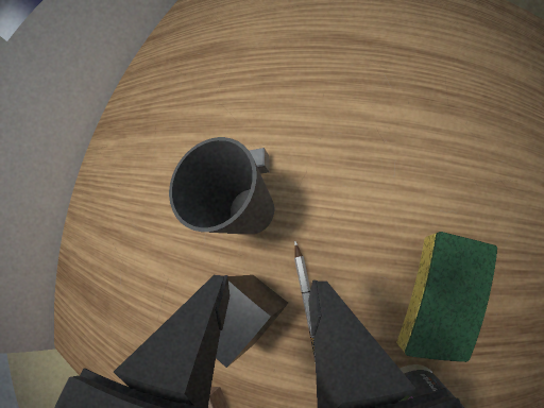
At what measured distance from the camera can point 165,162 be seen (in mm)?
315

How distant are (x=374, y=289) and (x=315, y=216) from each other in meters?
0.097

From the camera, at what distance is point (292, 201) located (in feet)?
0.825

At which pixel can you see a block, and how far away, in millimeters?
[247, 316], 164 millimeters

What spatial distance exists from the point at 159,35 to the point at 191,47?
181 mm

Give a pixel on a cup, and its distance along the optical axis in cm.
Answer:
(220, 189), 23.9 cm

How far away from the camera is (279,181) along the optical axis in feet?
0.857

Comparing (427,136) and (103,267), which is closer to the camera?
(427,136)

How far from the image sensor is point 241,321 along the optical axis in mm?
164

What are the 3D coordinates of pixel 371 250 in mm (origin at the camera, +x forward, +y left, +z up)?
(218, -98, -46)

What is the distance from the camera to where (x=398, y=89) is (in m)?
0.252

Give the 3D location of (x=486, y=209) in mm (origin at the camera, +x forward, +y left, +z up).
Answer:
(190, -240, -7)

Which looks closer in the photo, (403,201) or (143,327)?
(403,201)

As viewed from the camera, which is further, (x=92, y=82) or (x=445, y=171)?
(x=92, y=82)

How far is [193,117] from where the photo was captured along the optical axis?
1.060ft

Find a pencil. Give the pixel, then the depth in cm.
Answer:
(304, 287), 21.7 cm

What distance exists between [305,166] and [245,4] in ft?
1.407

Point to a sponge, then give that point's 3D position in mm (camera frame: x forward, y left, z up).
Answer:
[448, 298], at (154, -153, -81)

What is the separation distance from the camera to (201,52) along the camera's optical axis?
1.214ft

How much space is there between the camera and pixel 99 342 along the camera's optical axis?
27.2 cm

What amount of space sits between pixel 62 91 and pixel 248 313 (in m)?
0.533
